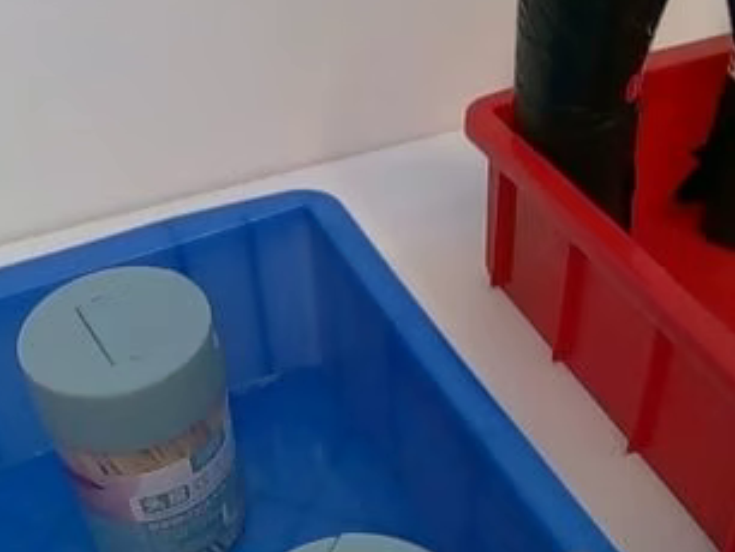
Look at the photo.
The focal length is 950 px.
Q: When you look at this photo, can you tell me which of the two, point (604, 310) or point (118, 109), is positioned farther away from the camera that took it? Format: JSON
A: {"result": "point (118, 109)"}
Q: When you look at this photo, can you tell me which of the two, point (176, 116) or point (510, 354), is positioned farther away from the camera that took it? Format: JSON
A: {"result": "point (176, 116)"}
Q: When you look at this photo, can you tell me which of the two, point (505, 440) or point (668, 39), is positioned farther away from the camera that took it? Format: JSON
A: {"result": "point (668, 39)"}
Q: What distance separates point (150, 481) from the camera, in cm? Round it. Format: JSON
A: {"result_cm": 23}
Q: Point (668, 39) from point (176, 116), distance, in cm? Round it. Format: JSON
A: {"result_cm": 26}
